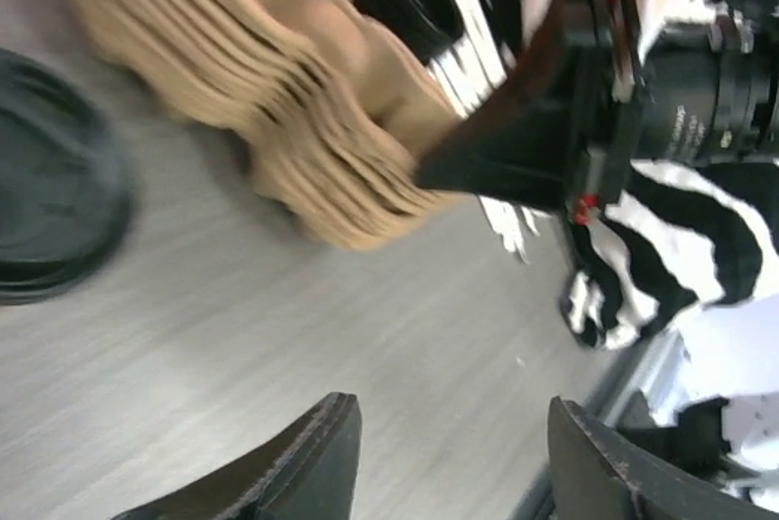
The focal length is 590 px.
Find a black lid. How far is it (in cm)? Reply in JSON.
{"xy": [57, 167], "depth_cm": 19.8}
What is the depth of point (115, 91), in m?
0.320
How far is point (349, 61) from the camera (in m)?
0.302
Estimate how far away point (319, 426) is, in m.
0.116
